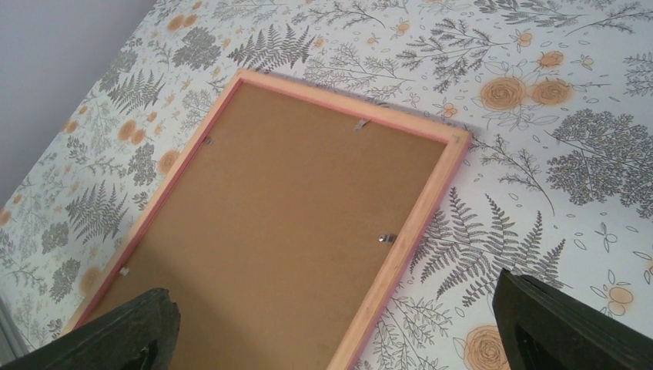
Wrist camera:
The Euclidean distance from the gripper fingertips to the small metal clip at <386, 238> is 222 mm.
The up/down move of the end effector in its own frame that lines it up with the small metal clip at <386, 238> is 104 mm down.
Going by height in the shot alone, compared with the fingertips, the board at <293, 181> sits higher.
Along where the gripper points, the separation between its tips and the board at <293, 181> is 271 mm.
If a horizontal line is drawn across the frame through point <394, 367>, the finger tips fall above it.
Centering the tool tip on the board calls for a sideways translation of 48 mm to the left.
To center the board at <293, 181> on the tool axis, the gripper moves 48 mm to the left and 84 mm down.
